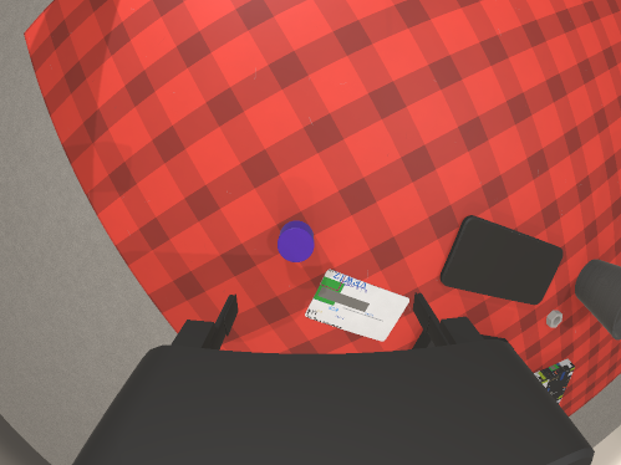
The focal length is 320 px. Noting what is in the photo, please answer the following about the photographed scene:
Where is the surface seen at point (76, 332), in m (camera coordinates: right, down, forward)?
(-1.368, 0.616, 1.446)

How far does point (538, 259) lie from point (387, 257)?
16.6 cm

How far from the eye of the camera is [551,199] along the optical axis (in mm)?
255

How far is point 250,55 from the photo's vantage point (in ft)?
0.716

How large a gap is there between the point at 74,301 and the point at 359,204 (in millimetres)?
1795

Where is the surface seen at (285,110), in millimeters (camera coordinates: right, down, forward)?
(-20, -95, 233)

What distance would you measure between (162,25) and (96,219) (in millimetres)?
1344

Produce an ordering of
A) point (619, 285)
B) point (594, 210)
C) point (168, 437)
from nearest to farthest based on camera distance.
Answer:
1. point (168, 437)
2. point (619, 285)
3. point (594, 210)

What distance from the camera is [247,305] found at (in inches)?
11.27

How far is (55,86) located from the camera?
0.715ft

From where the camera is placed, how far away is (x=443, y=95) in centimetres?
22.7

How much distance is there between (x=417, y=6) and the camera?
0.203 metres

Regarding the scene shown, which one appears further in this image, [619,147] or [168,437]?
[619,147]

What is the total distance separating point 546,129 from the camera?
0.234m

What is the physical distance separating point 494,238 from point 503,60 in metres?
0.165

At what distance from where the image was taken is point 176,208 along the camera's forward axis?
257 mm

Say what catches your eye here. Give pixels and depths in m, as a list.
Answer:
- card [356, 306]: 0.286 m
- cup [611, 292]: 0.223 m
- phone [500, 262]: 0.267 m
- cylinder [295, 241]: 0.244 m
- nut [554, 318]: 0.291 m
